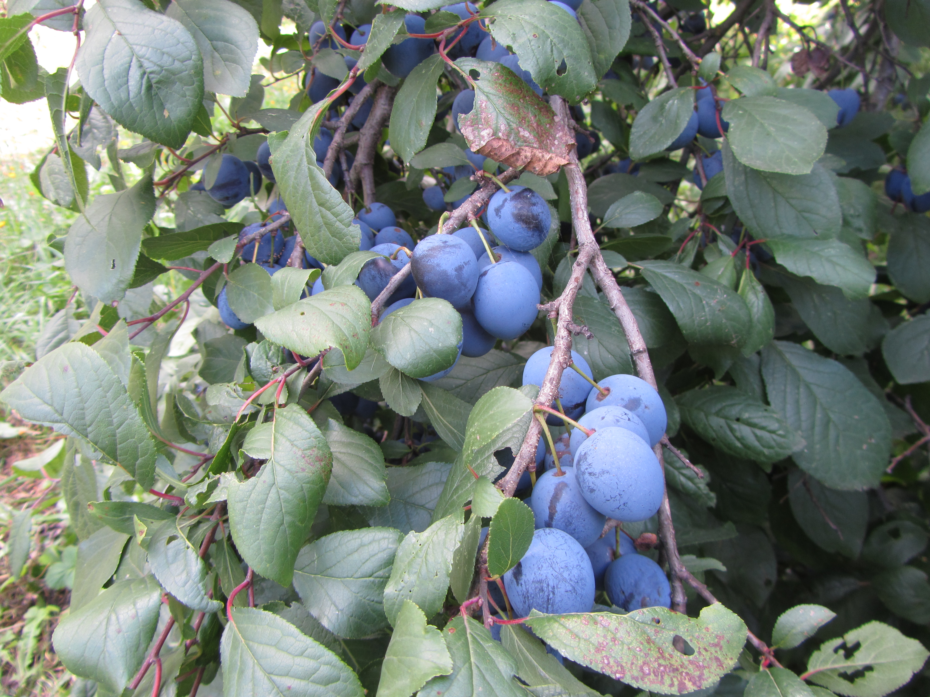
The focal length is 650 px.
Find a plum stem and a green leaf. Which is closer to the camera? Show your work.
Plum stem: pixel (549, 439), depth ≈ 21.4 cm
Green leaf: pixel (648, 644), depth ≈ 17.7 cm
Comparison: 17.7 < 21.4
Answer: green leaf
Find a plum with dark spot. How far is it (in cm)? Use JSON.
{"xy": [619, 475], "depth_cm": 20.7}
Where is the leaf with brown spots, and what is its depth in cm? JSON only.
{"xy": [512, 121], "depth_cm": 26.5}
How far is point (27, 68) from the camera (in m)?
0.291
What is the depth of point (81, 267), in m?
0.313
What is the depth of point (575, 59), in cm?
26.3
